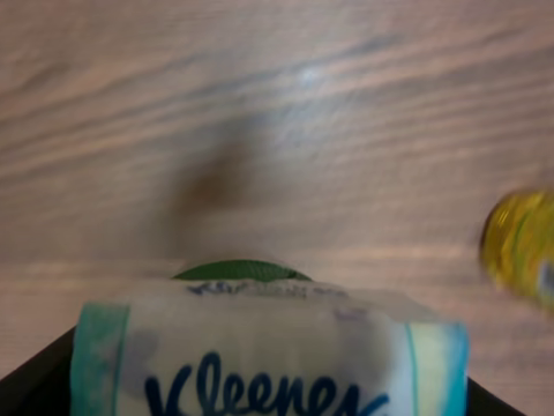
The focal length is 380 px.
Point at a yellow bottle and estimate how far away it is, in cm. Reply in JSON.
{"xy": [544, 243], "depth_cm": 18.1}
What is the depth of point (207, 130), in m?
0.219
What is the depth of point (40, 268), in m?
0.234
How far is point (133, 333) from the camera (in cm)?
6.3
